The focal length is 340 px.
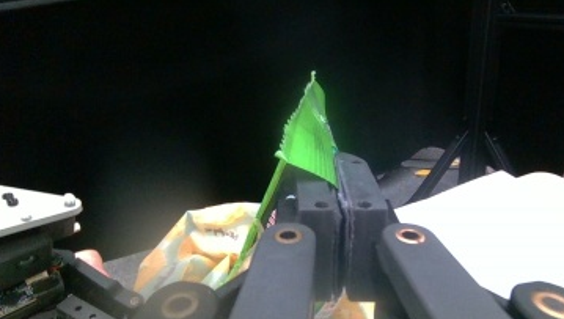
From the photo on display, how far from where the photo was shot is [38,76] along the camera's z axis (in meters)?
0.934

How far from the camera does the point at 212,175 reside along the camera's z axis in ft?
4.046

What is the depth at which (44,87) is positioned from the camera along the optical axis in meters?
0.949

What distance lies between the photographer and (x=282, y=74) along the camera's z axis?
1.180 metres

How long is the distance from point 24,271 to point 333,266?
0.634 feet

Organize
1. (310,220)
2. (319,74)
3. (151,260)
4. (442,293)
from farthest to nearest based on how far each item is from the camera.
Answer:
(319,74)
(151,260)
(310,220)
(442,293)

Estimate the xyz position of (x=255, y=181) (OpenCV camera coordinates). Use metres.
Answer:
(-0.100, 0.084, 1.308)

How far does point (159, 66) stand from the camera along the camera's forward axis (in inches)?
40.45

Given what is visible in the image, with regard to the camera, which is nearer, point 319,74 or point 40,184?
point 40,184

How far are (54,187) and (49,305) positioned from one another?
1.030 meters

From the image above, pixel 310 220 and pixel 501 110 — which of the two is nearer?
pixel 310 220

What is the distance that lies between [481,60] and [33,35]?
1407mm

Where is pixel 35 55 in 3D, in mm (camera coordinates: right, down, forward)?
(-641, -271, 914)

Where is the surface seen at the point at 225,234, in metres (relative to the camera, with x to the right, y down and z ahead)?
(-0.047, 0.064, 0.290)

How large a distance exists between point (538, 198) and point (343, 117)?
956 millimetres

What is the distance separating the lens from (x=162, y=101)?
42.14 inches

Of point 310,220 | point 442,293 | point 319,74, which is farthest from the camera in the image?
point 319,74

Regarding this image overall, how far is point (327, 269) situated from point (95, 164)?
1157 millimetres

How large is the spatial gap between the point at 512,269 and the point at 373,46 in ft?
3.577

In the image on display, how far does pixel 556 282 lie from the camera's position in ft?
1.014

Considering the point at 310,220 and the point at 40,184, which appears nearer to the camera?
the point at 310,220

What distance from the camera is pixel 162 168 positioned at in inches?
45.57

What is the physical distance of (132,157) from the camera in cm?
110.9
